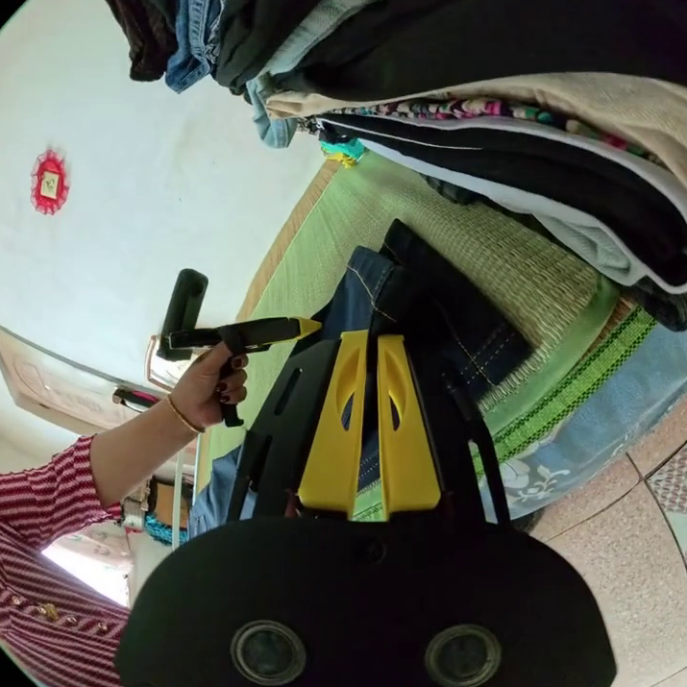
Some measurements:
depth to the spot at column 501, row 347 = 18 centimetres
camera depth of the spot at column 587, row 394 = 13 centimetres
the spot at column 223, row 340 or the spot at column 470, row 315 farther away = the spot at column 223, row 340
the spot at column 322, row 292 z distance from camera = 58 centimetres
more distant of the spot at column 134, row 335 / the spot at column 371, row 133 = the spot at column 134, row 335
